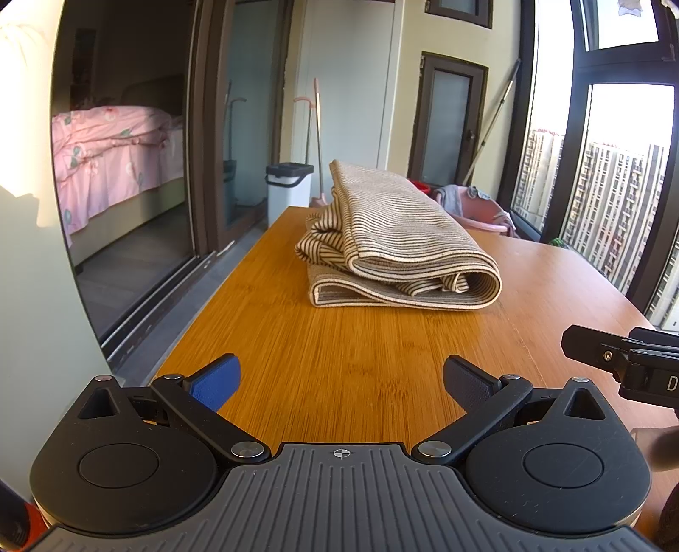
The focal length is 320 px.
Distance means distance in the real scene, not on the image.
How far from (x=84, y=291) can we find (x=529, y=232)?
7.235ft

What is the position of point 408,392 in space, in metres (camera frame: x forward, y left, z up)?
(0.187, -0.044, -0.069)

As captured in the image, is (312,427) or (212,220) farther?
(212,220)

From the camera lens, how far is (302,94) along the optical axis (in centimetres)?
172.4

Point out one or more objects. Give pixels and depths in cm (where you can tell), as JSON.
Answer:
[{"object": "wooden table", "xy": [340, 348], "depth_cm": 21.8}, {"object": "white bin", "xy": [289, 187], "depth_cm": 147.7}, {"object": "sliding glass door", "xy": [140, 170]}]

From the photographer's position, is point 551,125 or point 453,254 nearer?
point 453,254

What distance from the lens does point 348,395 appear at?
0.182 meters

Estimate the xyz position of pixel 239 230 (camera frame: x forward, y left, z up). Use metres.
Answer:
(1.559, 0.504, 0.265)

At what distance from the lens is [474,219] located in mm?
1728

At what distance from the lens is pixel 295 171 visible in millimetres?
1465

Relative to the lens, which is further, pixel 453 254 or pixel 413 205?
pixel 413 205

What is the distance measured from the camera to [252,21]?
1.437 metres

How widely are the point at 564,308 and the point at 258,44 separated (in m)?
2.067

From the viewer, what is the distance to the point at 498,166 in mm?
1808

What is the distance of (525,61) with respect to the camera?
1.388 meters

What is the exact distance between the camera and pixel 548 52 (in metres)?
1.205

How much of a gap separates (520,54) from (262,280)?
2.225 m

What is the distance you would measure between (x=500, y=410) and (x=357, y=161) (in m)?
2.011
